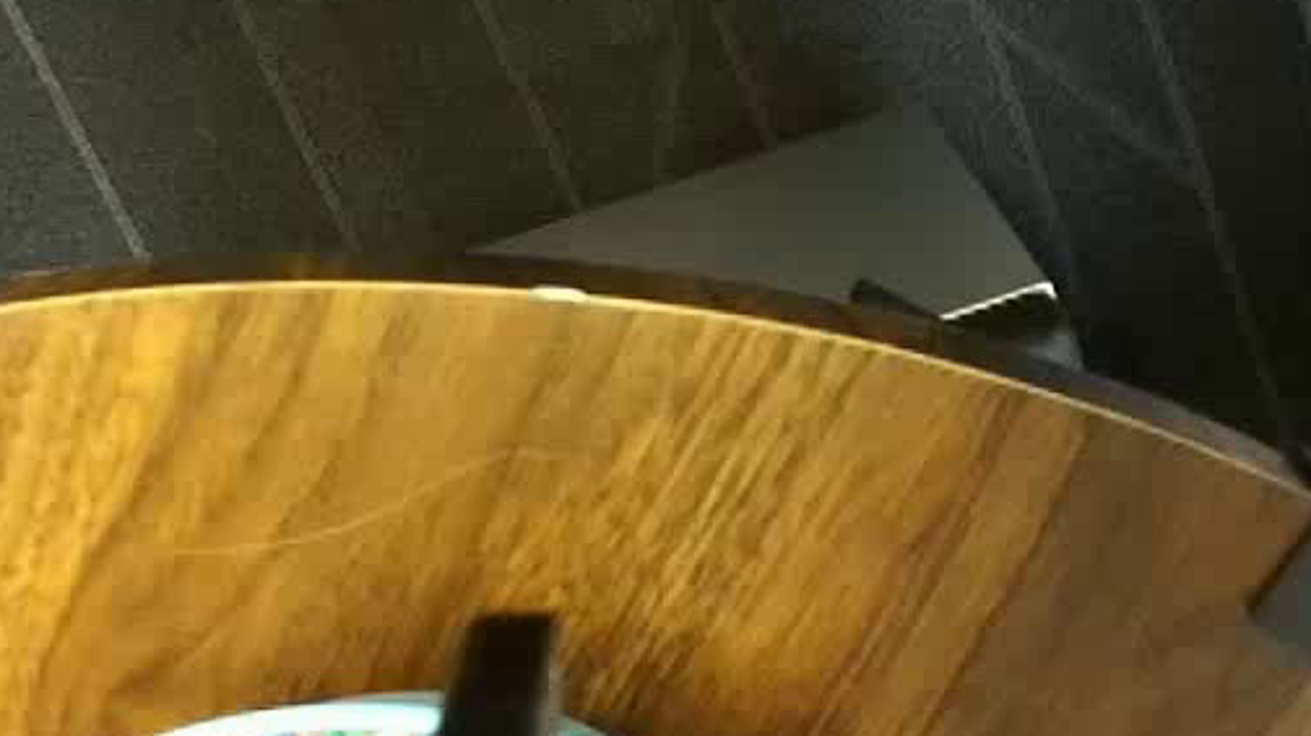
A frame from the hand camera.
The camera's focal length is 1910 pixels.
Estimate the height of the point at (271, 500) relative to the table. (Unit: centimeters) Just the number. 0.0
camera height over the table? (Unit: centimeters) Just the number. 30.9
